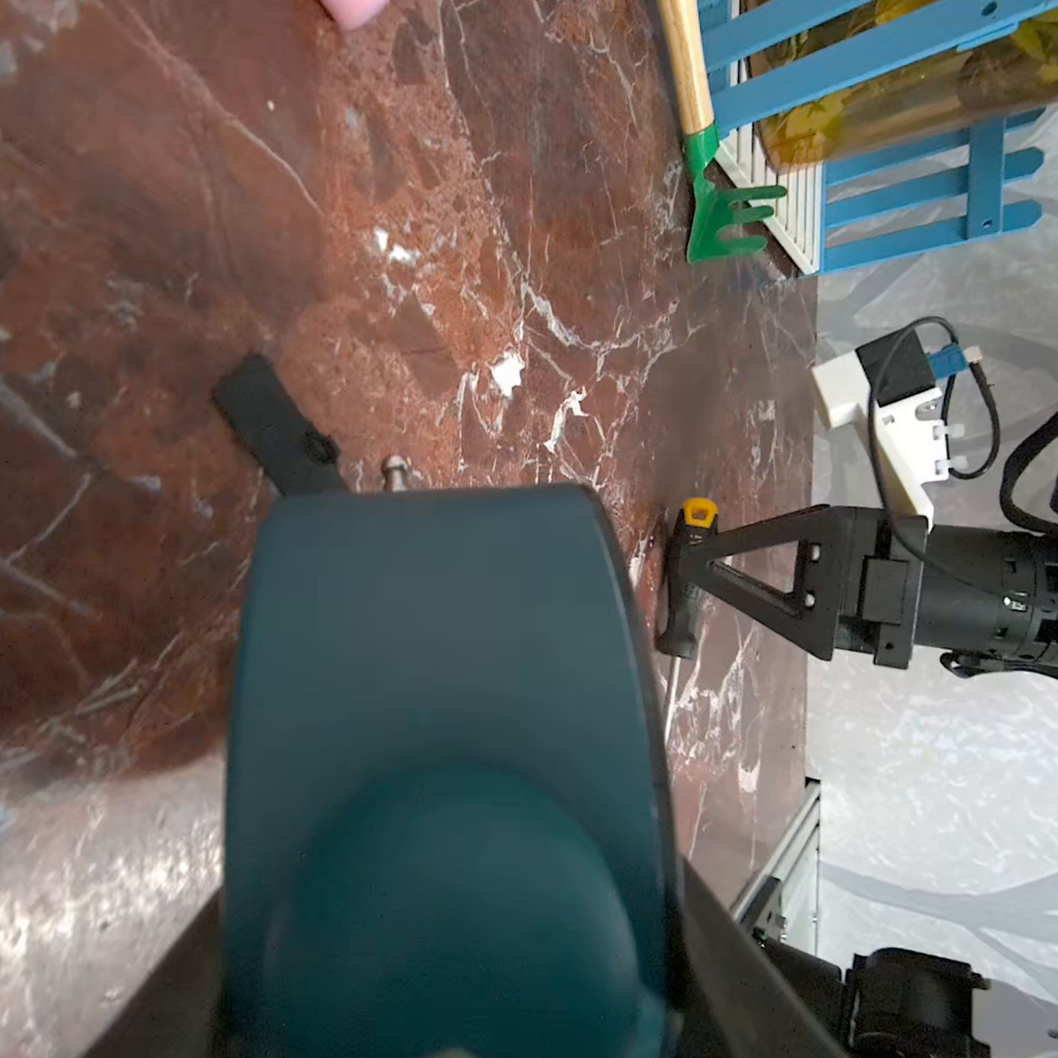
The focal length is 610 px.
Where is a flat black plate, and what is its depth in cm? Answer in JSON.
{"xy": [276, 435], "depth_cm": 15.8}
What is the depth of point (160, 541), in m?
0.14
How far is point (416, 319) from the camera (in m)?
0.20
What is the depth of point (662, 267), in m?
0.34
